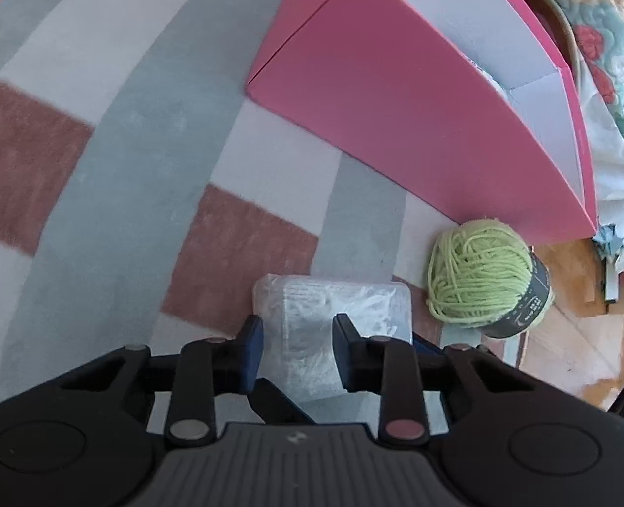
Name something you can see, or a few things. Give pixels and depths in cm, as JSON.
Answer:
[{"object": "rug", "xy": [119, 180], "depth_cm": 15.2}]

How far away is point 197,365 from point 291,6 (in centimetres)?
19.7

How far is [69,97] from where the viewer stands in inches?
5.43

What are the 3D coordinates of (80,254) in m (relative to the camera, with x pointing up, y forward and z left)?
(-0.001, 0.138, 0.101)

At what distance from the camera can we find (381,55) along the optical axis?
14.4cm

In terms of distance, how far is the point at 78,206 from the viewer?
0.456 ft

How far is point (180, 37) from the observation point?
175 millimetres

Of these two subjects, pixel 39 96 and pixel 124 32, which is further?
pixel 124 32

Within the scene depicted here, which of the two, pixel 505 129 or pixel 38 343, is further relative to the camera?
pixel 505 129

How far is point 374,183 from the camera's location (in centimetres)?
24.5

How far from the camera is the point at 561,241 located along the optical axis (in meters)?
0.272

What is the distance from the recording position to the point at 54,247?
13.1 cm

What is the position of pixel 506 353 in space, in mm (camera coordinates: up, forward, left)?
(-107, 339, -206)

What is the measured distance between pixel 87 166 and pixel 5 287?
6.8cm

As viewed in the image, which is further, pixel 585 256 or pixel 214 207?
pixel 585 256

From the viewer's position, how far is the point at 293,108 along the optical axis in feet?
0.649

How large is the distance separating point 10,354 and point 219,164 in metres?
0.140

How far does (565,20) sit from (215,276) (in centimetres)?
43.0
